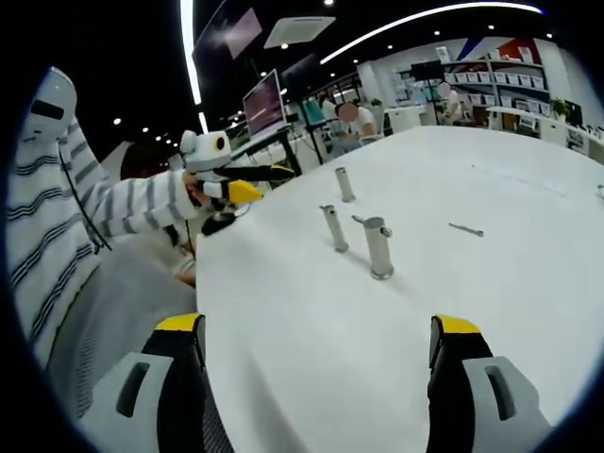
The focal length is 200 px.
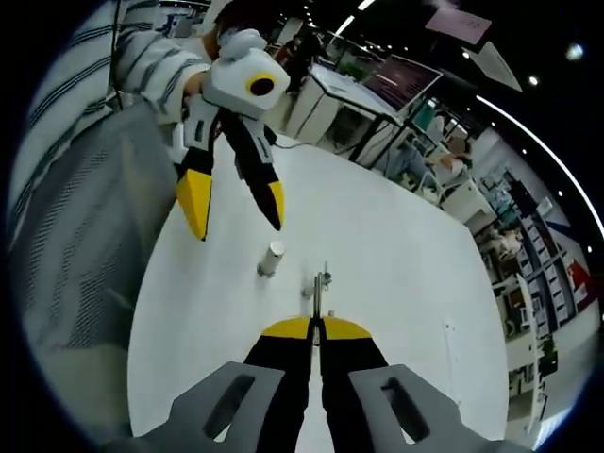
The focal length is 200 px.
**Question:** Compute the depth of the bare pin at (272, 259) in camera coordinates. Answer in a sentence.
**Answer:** The camera is 22.5 centimetres from the bare pin at (272, 259).

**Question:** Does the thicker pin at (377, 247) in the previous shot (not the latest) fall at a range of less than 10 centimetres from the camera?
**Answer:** no

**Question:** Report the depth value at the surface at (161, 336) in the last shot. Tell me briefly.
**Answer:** Roughly 15.5 centimetres from the viewpoint.

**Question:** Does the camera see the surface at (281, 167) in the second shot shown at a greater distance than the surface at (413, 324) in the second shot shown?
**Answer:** yes

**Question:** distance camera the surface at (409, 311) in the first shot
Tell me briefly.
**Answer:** Around 15.2 centimetres.

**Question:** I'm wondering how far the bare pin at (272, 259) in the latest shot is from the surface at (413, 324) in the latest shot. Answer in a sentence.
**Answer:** The distance is about 30.0 centimetres.

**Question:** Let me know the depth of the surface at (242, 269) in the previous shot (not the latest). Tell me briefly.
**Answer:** Depth: 30.1 centimetres.

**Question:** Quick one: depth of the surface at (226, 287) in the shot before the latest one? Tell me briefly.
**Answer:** About 27.4 centimetres from the camera.

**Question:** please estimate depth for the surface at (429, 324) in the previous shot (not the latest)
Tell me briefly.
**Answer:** Approximately 13.3 centimetres.

